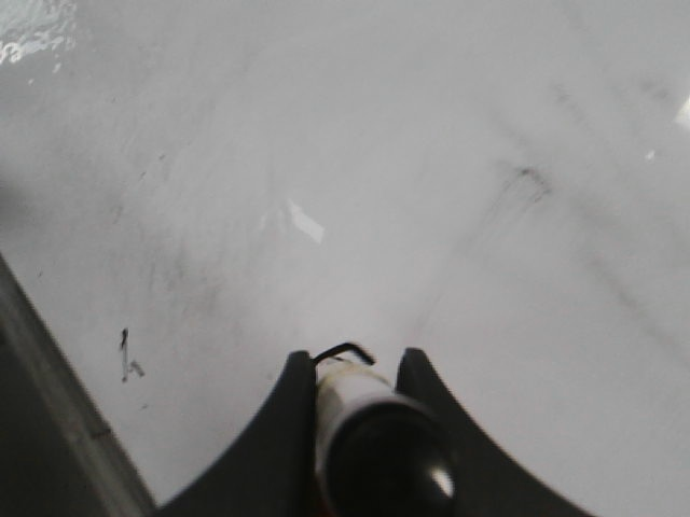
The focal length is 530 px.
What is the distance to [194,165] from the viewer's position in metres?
0.239

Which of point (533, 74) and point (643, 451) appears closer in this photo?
point (643, 451)

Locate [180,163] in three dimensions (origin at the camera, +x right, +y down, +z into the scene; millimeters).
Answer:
(-77, -38, 242)

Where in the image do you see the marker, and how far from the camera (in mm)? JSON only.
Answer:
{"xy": [367, 431], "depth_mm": 70}

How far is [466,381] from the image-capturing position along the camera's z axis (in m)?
0.177

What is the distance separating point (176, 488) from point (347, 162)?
147mm

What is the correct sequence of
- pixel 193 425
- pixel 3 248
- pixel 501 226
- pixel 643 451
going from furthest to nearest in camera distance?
pixel 3 248, pixel 193 425, pixel 501 226, pixel 643 451

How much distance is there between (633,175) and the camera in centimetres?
16.6

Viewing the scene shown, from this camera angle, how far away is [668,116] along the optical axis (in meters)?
0.164

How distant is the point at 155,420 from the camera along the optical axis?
0.732 ft

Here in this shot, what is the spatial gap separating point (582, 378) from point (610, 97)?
3.54 inches

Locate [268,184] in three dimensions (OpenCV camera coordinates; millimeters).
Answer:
(-34, -26, 221)

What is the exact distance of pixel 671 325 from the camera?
0.155 metres

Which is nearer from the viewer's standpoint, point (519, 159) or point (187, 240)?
point (519, 159)

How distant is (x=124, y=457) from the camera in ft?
0.732

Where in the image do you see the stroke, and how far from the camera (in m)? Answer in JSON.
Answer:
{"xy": [361, 352], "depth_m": 0.190}

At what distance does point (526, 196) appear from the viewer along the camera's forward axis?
178mm

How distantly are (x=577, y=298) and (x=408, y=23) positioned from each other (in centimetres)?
12.1
